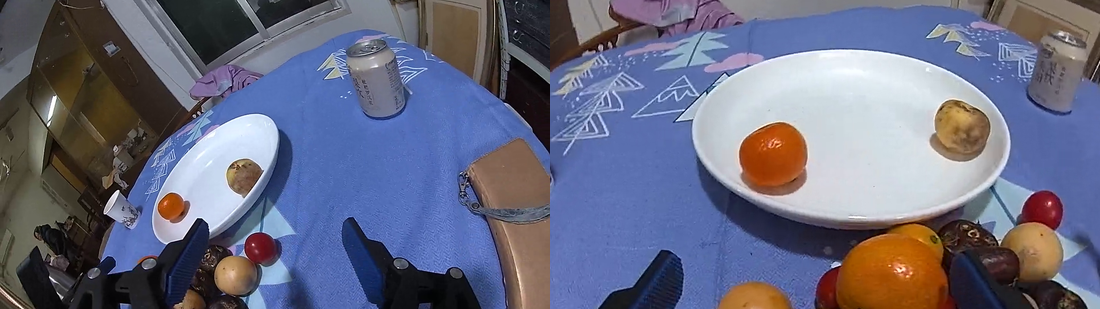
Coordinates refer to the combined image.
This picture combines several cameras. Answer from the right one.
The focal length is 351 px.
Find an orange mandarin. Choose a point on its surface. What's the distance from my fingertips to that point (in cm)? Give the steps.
Where the fingertips would meet: at (815, 251), depth ≈ 13.1 cm
Orange mandarin: at (773, 154), depth ≈ 21.8 cm
Forward = object depth − fingertip depth = 21.8 − 13.1 = 8.7 cm
Right of the fingertips ≈ -2.6 cm
Down from the fingertips ≈ -3.9 cm
Distance = √(forward² + right² + down²) = √(8.7² + (-2.6)² + (-3.9)²) = 9.9 cm
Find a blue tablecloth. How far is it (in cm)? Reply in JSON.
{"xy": [639, 217], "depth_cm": 23.1}
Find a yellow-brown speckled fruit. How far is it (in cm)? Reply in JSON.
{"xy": [962, 127], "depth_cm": 24.5}
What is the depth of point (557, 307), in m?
0.163
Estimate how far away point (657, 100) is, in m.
0.374
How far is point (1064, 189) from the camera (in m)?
0.244
